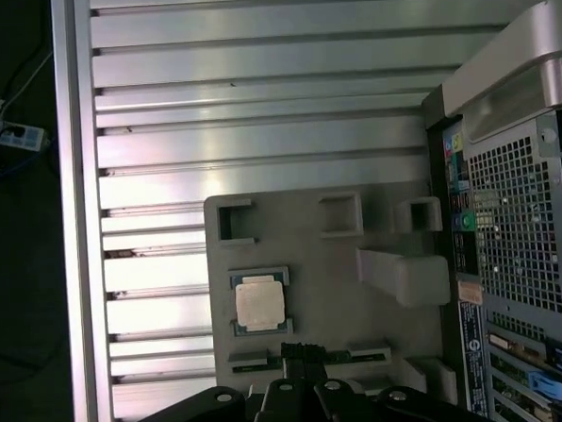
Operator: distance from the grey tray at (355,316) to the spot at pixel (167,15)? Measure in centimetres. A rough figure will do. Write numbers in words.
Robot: thirty-four centimetres
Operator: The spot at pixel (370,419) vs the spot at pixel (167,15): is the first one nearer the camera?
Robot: yes
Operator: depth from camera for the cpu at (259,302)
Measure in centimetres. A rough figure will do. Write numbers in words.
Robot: thirty-three centimetres
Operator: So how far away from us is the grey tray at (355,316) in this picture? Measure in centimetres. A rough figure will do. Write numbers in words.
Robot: thirty-five centimetres
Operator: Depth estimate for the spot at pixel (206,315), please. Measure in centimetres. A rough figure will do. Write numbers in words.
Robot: thirty-five centimetres
